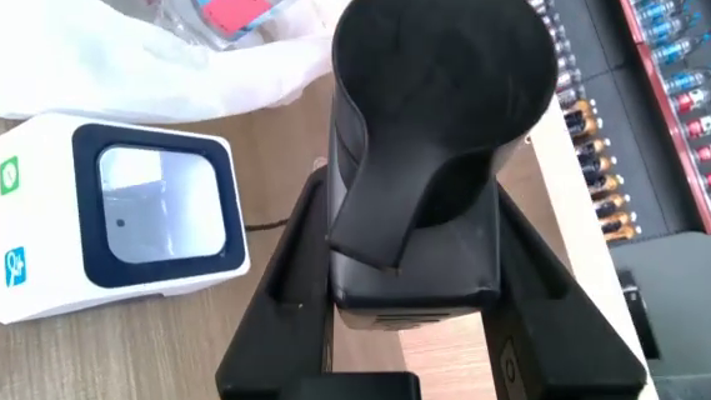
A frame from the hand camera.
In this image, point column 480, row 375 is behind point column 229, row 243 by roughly 21.4 cm.
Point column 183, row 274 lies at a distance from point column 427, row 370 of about 38.1 cm.
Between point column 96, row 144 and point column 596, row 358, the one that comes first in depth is point column 596, row 358.
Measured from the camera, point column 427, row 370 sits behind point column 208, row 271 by 26.4 cm.
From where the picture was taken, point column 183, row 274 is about 23.9 cm away.
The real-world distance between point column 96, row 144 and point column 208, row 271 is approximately 9.5 cm.
